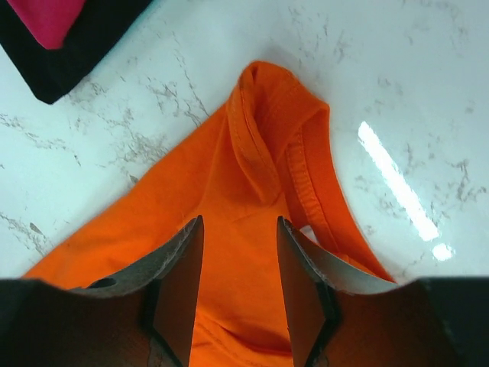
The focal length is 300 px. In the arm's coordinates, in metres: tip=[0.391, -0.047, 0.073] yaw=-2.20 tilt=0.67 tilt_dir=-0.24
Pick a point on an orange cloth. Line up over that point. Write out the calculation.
Orange cloth: at (255, 164)
Spot straight below the gripper: (255, 205)
Gap right in the picture ≈ 0.000 m
Gap up in the picture ≈ 0.025 m
Picture right, in the arm's axes = (cos(yaw), sin(yaw)) = (cos(-2.20), sin(-2.20)) = (-0.589, -0.808)
Picture up, in the arm's axes = (-sin(yaw), cos(yaw)) = (0.808, -0.589)
Move = gap right × picture right + gap up × picture up = 0.000 × (-0.589, -0.808) + 0.025 × (0.808, -0.589) = (0.020, -0.015) m
Goal = tip + move = (0.391, -0.047) + (0.020, -0.015) = (0.411, -0.062) m
Distance to move = √(0.020² + (-0.015)²) = 0.025 m
Lined up already (within 0.02 m)? 0.025 ≥ 0.02, so no
